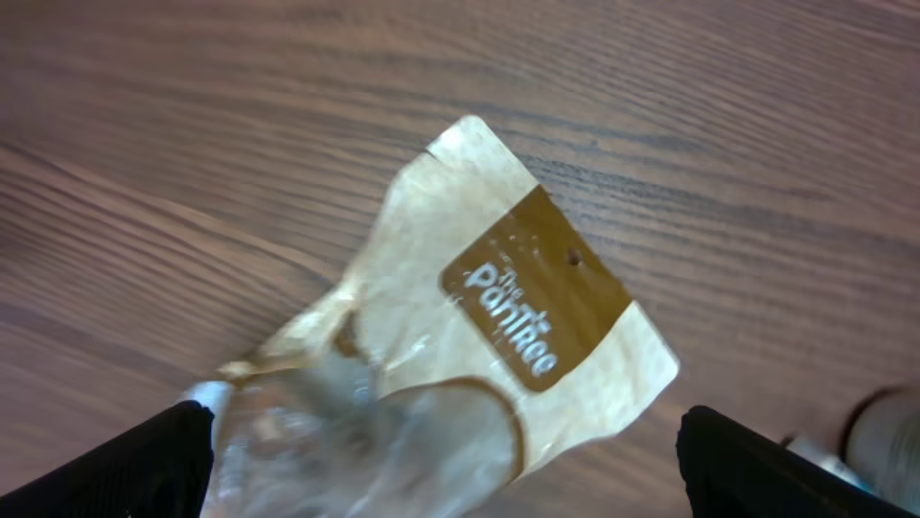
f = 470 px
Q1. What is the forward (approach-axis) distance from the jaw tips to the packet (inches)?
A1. 4.4

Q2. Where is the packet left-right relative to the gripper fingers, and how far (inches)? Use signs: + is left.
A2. -0.4

